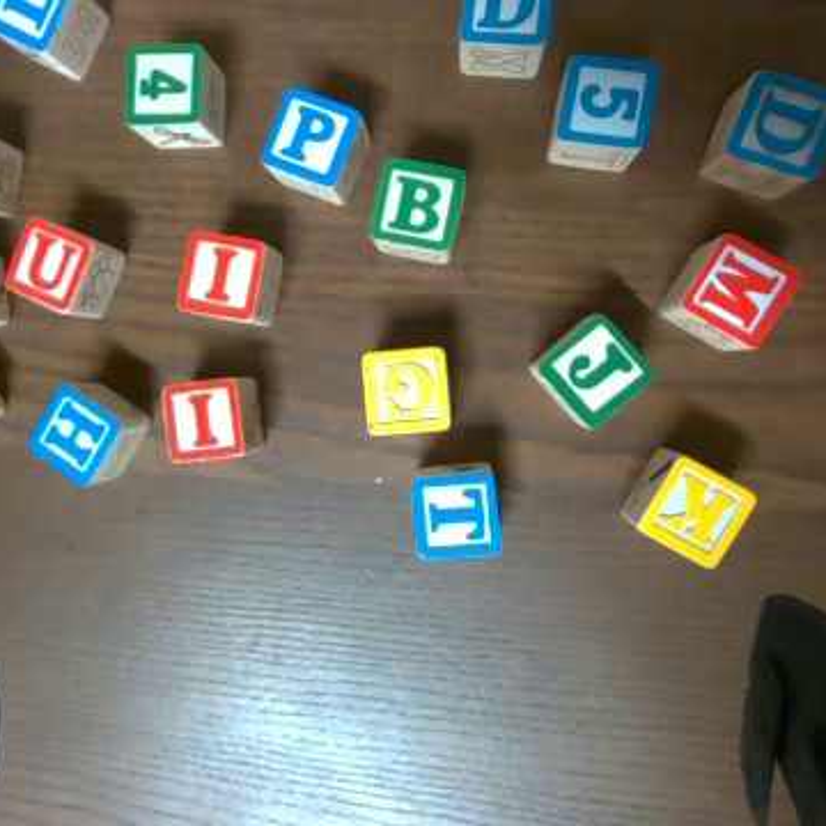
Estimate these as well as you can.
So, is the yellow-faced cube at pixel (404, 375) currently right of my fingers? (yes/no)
yes
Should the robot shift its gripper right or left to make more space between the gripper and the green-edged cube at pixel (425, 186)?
left
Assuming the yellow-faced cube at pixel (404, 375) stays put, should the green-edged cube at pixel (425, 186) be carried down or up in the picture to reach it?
down
